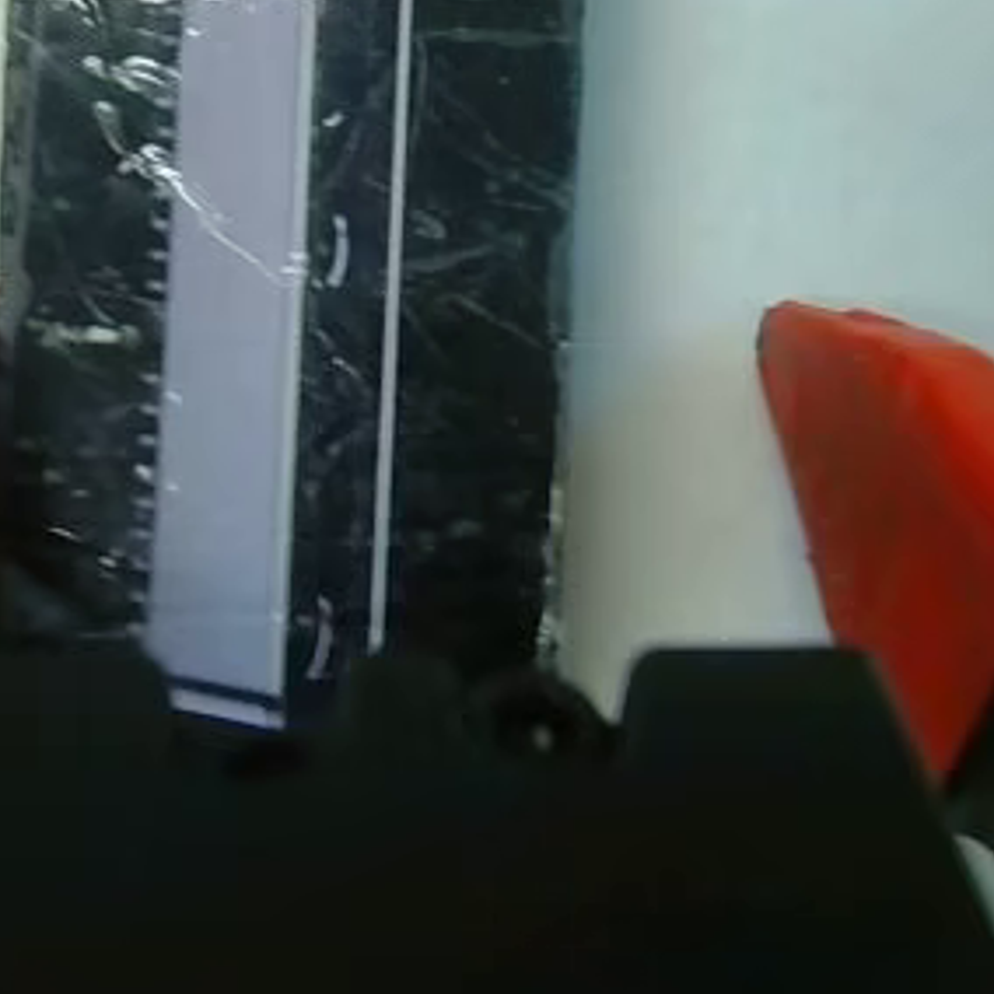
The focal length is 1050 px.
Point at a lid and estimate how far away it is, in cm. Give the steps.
Pixel: (295, 204)
Edges: (6, 173), (569, 199)
Size in the image = √((569 − 6)² + (199 − 173)²) = 564 px
True size ≈ 5.7 cm
Distance = focal length × true size / size in the image = 1050 × 5.7 / 564 = 10.6 cm
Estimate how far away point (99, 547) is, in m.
0.11
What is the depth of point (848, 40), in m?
0.14
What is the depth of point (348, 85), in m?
0.10
